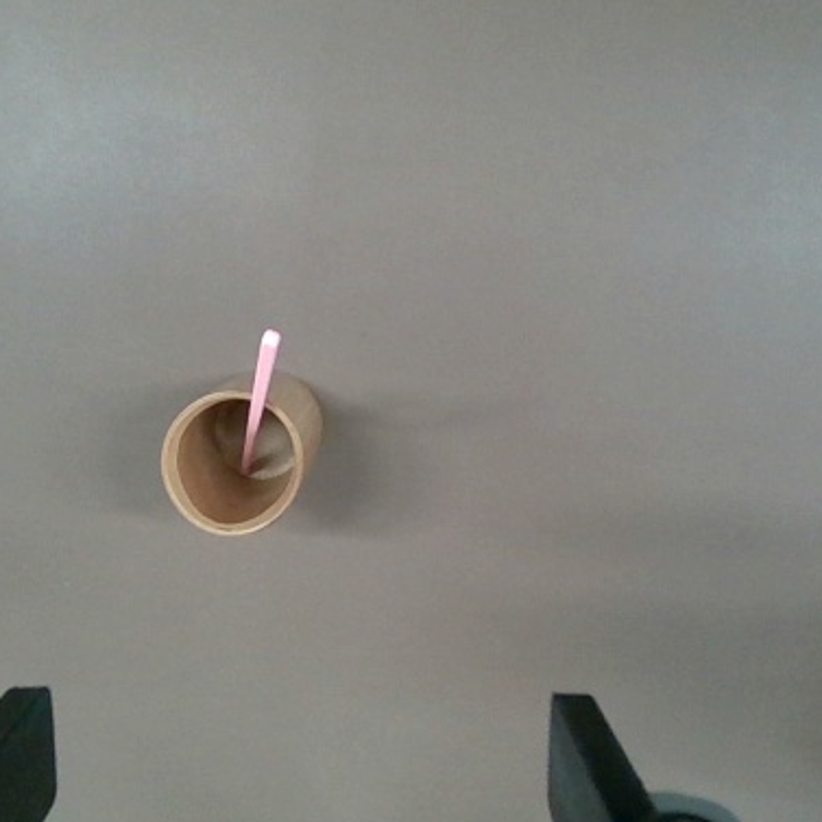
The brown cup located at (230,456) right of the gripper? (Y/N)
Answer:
N.
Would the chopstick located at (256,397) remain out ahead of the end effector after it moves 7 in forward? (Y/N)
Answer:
Y.
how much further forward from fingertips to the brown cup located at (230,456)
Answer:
0.412 m.
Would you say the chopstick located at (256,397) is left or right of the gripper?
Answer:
Left.
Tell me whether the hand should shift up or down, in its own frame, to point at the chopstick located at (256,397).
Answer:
Up.
